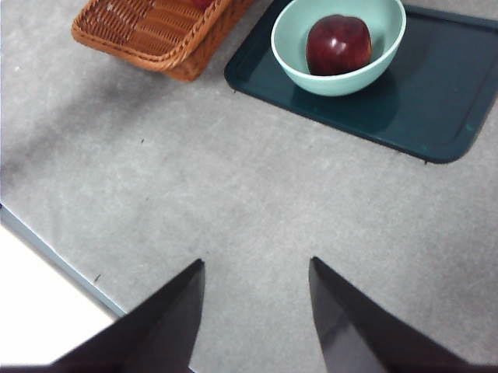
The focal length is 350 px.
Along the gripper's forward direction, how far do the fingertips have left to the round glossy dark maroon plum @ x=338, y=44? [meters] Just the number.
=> 0.235
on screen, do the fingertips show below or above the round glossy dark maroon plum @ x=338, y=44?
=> below
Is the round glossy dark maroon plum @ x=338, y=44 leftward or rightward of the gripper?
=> right
